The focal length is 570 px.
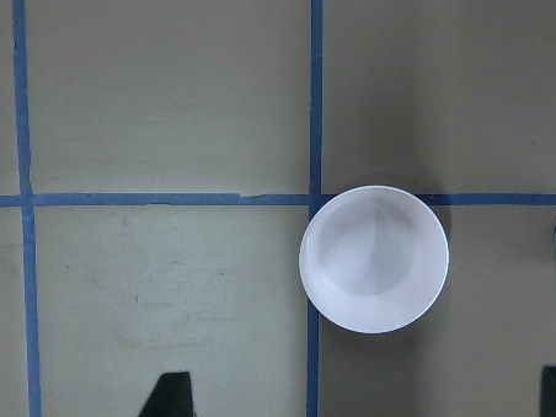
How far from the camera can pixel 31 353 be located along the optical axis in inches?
20.18

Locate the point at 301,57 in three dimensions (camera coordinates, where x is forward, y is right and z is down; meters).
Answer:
(0.469, 0.020, -0.126)

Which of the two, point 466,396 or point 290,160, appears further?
point 466,396

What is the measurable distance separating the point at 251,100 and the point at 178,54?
0.07m

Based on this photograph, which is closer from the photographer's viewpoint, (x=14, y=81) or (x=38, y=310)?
(x=14, y=81)

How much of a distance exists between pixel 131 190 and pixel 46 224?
0.251 ft

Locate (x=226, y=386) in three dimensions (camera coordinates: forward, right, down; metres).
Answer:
(0.516, -0.044, 0.157)

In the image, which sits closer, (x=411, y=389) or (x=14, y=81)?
(x=14, y=81)

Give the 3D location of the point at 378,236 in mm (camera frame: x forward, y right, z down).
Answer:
(491, 87, 25)

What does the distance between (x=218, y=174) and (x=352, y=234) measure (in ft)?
0.41

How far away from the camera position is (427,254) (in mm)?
473

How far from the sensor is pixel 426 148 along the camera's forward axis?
1.576ft

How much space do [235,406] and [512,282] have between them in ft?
0.88

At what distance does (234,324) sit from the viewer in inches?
19.95

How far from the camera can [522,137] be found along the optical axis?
0.48 m

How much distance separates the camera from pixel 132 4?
464 millimetres

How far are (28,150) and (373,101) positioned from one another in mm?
289

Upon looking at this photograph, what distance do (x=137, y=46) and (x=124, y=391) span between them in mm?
297

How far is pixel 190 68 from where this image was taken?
0.47 meters

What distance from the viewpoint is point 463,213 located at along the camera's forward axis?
19.25 inches

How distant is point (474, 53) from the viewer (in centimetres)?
46.7
